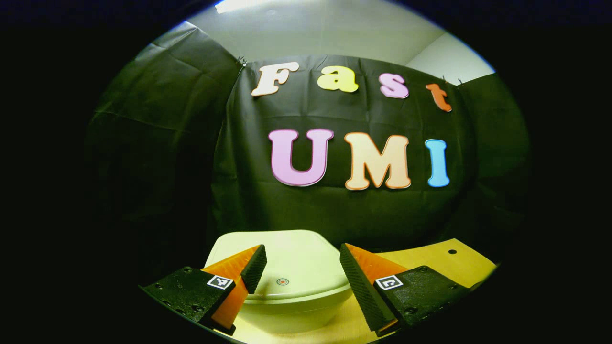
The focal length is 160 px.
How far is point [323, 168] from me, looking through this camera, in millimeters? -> Looks like 670 mm.
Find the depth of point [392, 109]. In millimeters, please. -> The depth is 633 mm.
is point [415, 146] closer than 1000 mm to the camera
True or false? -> True
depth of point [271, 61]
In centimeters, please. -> Roughly 73.9 cm from the viewpoint.
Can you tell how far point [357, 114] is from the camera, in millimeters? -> That's 664 mm.
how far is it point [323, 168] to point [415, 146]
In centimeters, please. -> 49.2 cm or so.
